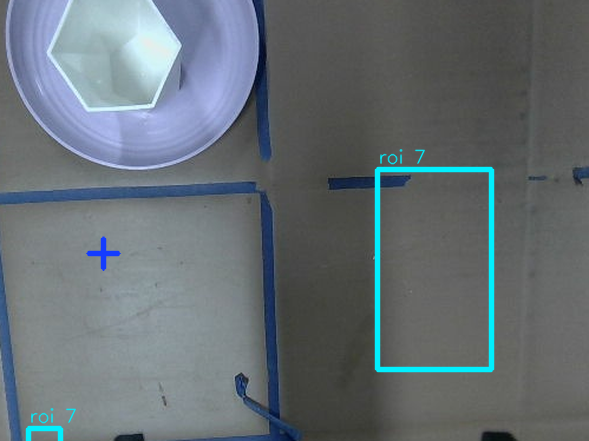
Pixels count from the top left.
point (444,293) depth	52 centimetres
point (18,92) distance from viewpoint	46 centimetres
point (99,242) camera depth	49 centimetres
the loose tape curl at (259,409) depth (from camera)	52 centimetres
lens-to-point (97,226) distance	48 centimetres
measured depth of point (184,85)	47 centimetres
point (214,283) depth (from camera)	50 centimetres
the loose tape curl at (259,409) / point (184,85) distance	31 centimetres
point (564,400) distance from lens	55 centimetres
